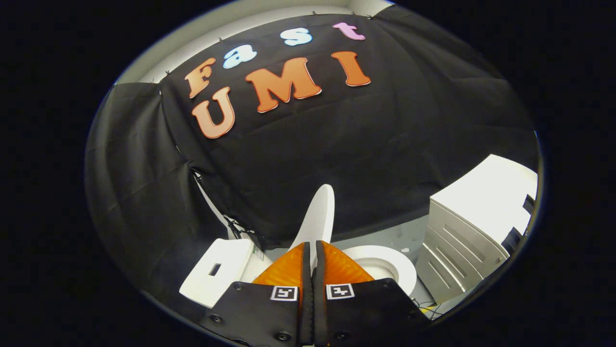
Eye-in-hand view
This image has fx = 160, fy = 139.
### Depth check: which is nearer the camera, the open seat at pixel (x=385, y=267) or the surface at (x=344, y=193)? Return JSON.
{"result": "open seat at pixel (x=385, y=267)"}

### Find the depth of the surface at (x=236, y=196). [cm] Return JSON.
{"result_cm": 121.6}

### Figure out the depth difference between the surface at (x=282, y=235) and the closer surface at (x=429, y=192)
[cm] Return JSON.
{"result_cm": 34.0}

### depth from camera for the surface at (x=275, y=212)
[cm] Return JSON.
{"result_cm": 121.3}

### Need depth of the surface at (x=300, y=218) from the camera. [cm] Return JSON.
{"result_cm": 121.2}

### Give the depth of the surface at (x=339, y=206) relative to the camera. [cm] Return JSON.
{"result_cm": 112.4}

